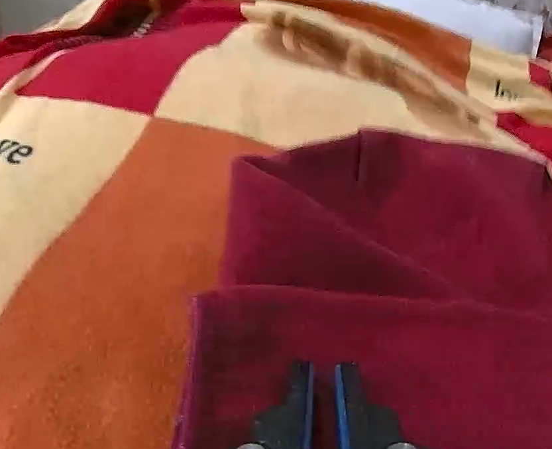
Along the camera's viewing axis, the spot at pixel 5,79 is 24.4 centimeters out.
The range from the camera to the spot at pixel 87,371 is 11.7 centimeters.
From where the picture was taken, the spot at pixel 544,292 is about 16.0 centimeters away.
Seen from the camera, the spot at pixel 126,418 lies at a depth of 11.0 centimeters.
